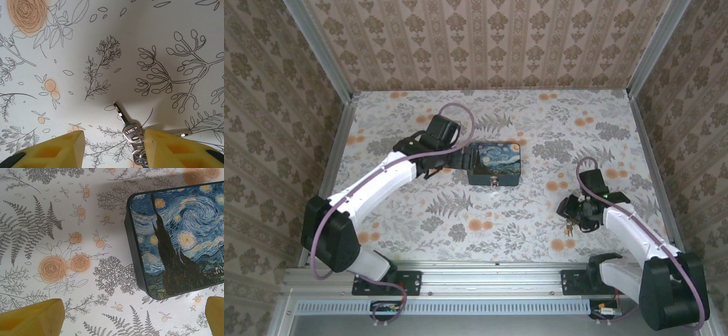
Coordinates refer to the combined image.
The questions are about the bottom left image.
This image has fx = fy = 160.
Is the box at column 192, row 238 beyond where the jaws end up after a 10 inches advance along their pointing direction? No.
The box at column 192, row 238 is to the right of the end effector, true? Yes.
